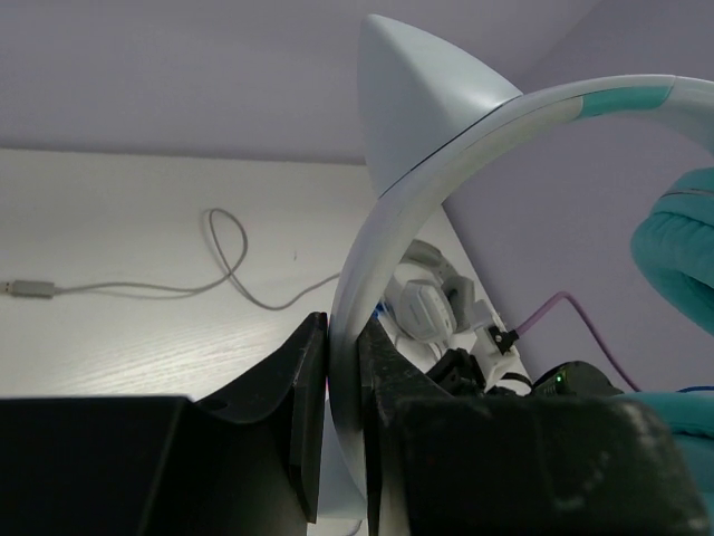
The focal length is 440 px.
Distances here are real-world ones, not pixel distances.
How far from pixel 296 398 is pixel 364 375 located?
1.7cm

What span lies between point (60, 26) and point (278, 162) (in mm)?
386

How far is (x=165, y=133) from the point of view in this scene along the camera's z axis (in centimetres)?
61.5

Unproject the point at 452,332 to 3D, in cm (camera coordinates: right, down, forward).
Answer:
(15.4, 9.7, 73.0)

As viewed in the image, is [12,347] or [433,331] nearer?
[12,347]

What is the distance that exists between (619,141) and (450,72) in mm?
786

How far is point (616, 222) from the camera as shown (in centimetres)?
77.5

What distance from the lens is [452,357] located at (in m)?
0.443

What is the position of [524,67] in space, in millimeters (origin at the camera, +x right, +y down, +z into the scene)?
(317, -398, 834)

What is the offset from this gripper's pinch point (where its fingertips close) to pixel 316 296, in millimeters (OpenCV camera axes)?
(-64, 19, 543)

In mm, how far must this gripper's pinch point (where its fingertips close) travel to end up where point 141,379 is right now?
434

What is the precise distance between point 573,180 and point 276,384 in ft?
2.842

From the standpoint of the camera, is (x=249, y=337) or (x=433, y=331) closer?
(x=249, y=337)

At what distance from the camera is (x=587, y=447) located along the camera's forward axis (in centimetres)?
3.1

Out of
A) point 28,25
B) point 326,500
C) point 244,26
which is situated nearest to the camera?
point 326,500

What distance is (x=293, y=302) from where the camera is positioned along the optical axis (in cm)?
66.4

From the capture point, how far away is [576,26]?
0.772 metres

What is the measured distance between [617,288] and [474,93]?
0.810 meters

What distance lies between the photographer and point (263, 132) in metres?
0.703

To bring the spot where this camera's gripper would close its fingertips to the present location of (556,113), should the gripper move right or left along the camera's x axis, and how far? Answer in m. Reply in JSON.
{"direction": "right", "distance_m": 0.056}

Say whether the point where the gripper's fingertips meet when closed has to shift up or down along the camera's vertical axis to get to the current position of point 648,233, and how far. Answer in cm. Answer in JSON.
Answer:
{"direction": "up", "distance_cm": 2.9}

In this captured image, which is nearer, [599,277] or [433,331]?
[433,331]

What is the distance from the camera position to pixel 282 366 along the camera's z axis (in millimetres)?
96

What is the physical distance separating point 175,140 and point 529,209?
669mm

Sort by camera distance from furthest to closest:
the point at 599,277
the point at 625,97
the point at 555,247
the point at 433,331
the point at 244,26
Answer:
the point at 555,247, the point at 599,277, the point at 433,331, the point at 244,26, the point at 625,97

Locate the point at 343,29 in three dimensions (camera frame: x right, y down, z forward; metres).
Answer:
(-0.023, -0.326, 0.579)

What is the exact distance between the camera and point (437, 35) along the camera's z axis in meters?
0.660
